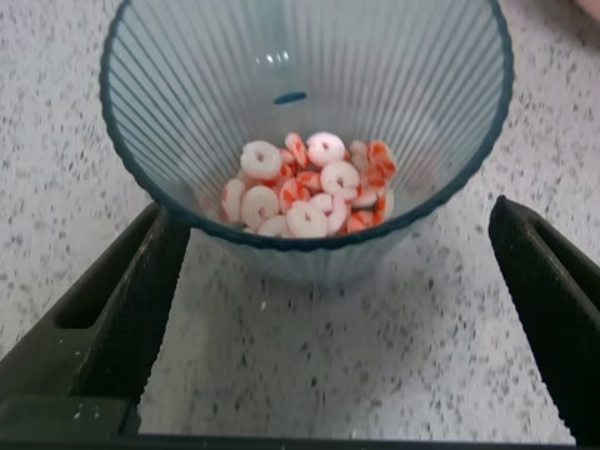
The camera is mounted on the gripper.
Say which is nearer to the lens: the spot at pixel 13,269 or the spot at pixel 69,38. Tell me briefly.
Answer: Looks like the spot at pixel 13,269.
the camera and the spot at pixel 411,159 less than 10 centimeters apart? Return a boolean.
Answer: false
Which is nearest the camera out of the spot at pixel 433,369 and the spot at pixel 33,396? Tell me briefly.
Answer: That's the spot at pixel 33,396.
